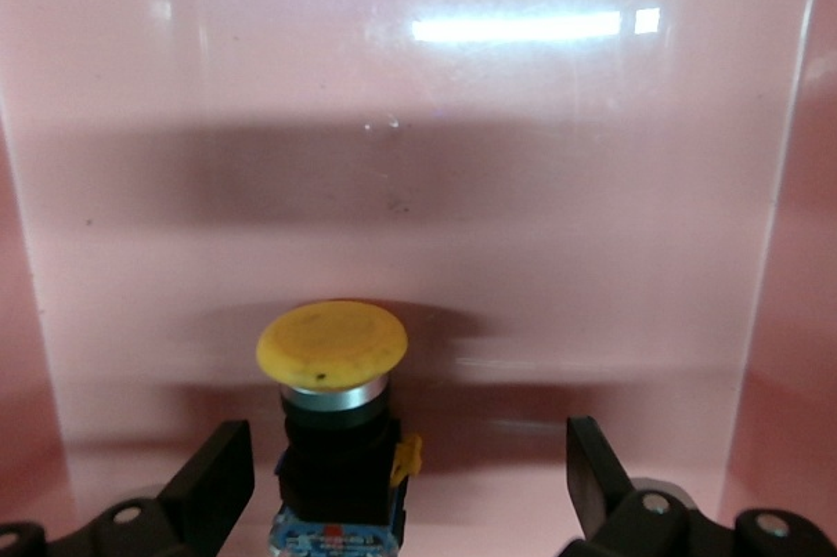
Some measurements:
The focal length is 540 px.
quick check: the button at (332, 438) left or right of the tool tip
Left.

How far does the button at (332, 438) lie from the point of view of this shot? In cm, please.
14.4 centimetres.

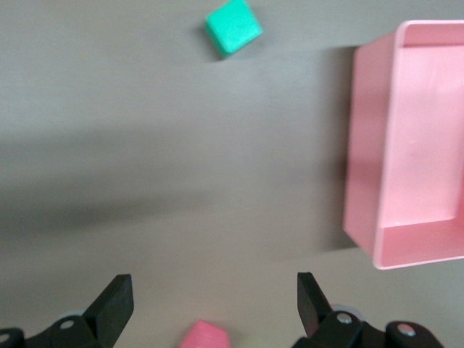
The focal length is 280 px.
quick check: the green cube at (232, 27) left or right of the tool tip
Right.

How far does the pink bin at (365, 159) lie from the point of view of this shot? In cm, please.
39.8 centimetres.

